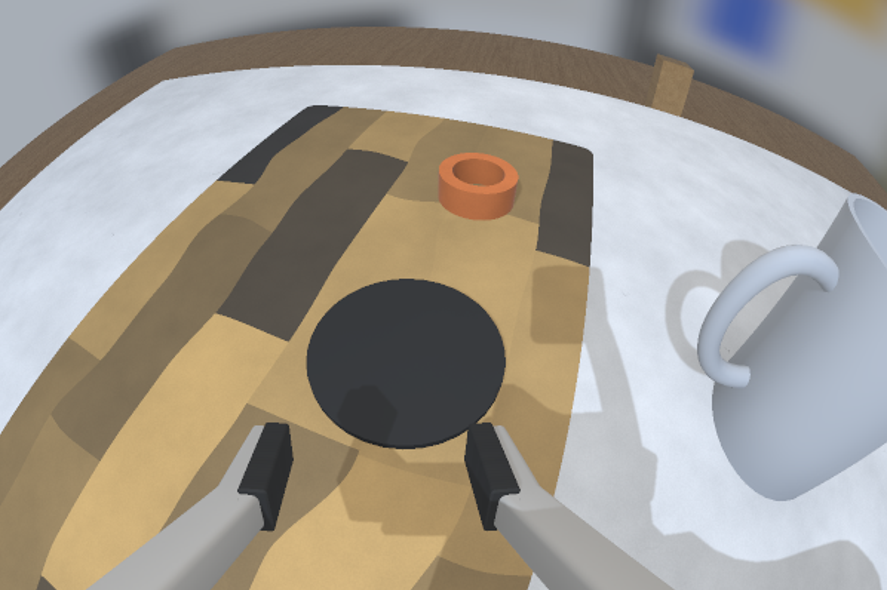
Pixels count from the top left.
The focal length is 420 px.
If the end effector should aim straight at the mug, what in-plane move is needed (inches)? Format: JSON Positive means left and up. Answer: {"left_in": -5.8, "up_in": 1.2}
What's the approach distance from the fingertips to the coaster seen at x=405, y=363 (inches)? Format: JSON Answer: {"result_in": 2.5}
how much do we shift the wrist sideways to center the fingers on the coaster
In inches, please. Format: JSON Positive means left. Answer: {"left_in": -0.4}
